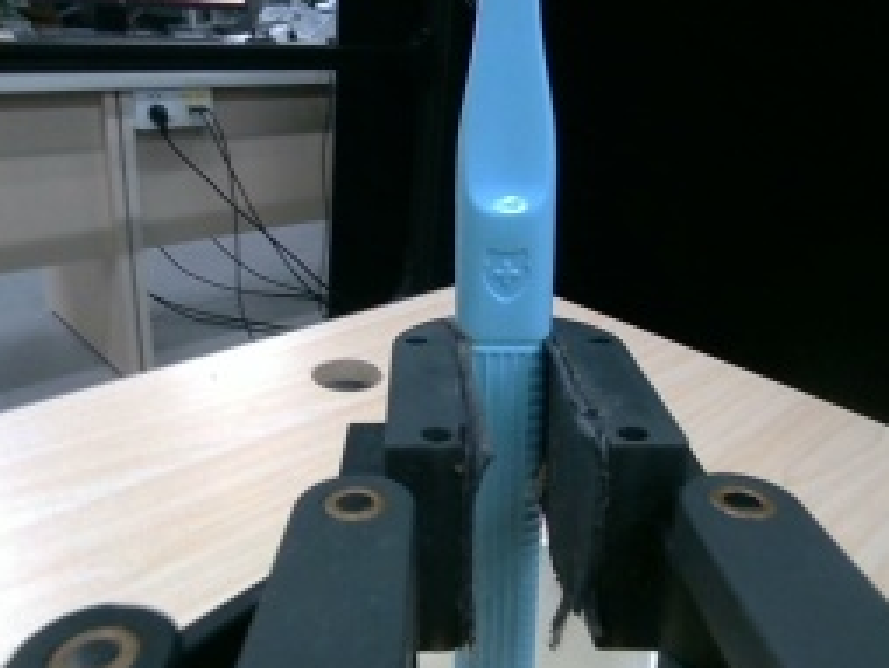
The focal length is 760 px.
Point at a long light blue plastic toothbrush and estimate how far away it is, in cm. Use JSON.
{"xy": [505, 141], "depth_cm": 9.4}
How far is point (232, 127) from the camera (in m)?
1.557
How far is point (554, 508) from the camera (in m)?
0.094
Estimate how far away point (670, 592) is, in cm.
7.6
